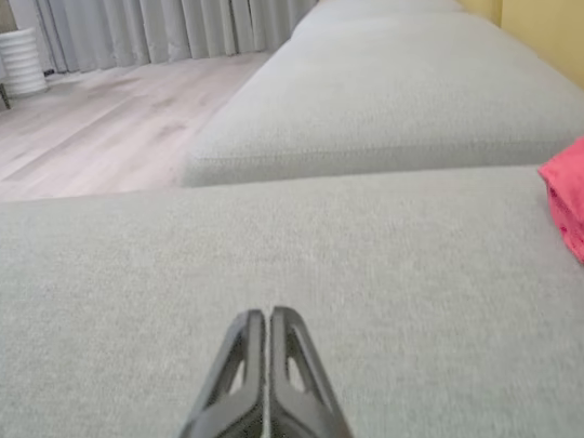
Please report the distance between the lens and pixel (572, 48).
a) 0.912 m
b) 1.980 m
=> a
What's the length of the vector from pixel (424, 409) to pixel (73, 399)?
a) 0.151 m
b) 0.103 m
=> a
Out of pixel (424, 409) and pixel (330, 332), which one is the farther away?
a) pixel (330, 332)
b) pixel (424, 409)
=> a
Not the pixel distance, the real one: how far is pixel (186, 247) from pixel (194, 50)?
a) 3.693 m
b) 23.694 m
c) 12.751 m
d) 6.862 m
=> a
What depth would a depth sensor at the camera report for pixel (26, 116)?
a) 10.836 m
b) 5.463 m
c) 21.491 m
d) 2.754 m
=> d
